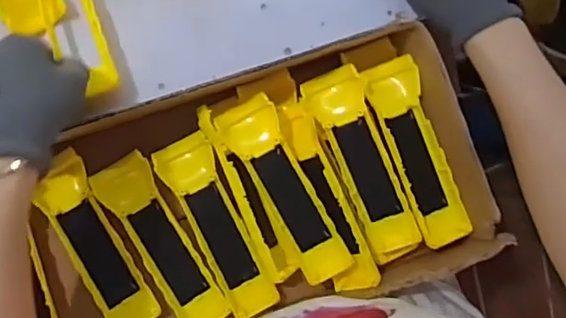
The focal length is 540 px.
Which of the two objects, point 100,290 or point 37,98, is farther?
point 100,290

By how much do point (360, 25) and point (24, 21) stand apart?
285 millimetres

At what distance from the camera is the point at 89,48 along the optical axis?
45.2 centimetres

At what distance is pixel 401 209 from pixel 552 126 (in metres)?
0.138

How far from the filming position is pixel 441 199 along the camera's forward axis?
50.6 centimetres

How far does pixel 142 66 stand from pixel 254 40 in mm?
101

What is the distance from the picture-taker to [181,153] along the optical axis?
1.598 feet

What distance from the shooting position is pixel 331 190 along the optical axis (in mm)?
462

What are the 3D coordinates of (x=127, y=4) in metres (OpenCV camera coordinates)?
(-0.134, -0.134, 0.451)

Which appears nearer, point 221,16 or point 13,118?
point 13,118

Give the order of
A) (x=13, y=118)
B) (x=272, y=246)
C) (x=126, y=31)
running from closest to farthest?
(x=13, y=118)
(x=126, y=31)
(x=272, y=246)

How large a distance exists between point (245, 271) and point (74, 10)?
273 mm

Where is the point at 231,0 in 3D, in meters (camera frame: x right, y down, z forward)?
(-0.046, -0.140, 0.468)

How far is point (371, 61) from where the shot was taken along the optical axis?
49.5 cm

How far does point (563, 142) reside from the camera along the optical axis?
16.52 inches

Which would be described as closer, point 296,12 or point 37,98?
point 37,98

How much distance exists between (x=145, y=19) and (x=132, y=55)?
3.4cm

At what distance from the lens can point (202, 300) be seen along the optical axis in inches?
19.24

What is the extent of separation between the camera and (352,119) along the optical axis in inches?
18.91

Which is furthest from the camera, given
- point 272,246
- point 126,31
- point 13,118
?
point 272,246

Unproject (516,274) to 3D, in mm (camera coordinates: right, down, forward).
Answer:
(281, 137, 706)

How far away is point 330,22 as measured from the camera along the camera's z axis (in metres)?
0.481

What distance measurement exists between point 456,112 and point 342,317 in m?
0.207
